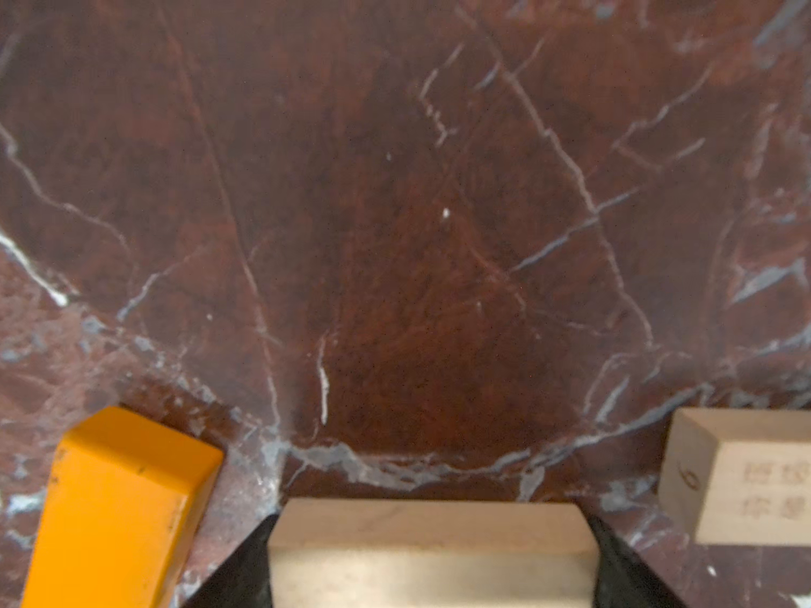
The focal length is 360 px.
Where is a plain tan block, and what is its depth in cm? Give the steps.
Location: (375, 566)
Edge pixels: (270, 565), (596, 570)
Span in pixels = √((596 − 270)² + (570 − 565)²) = 326 px
Real span ≈ 7.3 cm
Depth = focal length × real span / span in pixels = 360 × 7.3 / 326 = 8.1 cm
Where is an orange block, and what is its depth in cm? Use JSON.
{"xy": [131, 481], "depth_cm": 7.7}
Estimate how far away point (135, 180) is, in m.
0.07
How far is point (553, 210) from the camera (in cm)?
7.7
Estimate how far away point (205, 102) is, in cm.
7.2
